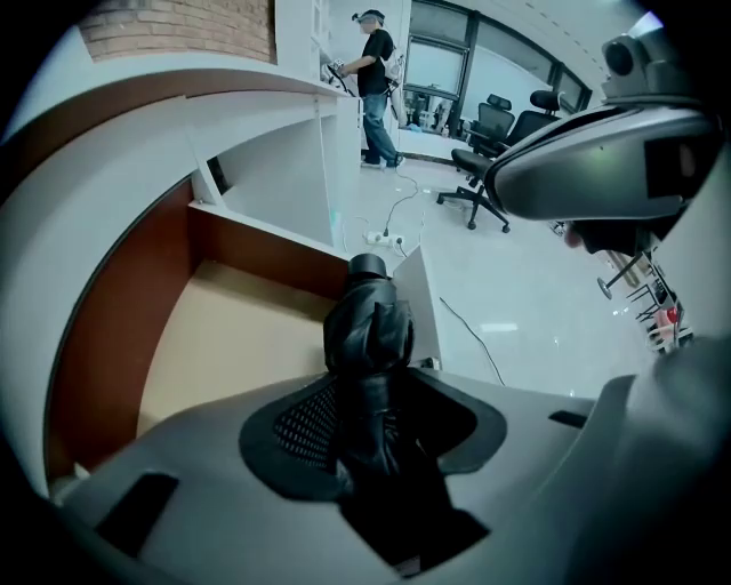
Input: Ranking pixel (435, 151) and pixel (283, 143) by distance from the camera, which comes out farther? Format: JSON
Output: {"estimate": "pixel (435, 151)"}
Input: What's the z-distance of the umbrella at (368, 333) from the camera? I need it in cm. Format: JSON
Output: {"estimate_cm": 9.7}
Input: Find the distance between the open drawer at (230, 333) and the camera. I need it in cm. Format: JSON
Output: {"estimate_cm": 18.4}
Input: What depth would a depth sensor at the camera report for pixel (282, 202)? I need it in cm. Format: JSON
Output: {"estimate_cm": 65.5}
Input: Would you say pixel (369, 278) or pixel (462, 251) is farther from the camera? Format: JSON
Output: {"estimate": "pixel (462, 251)"}
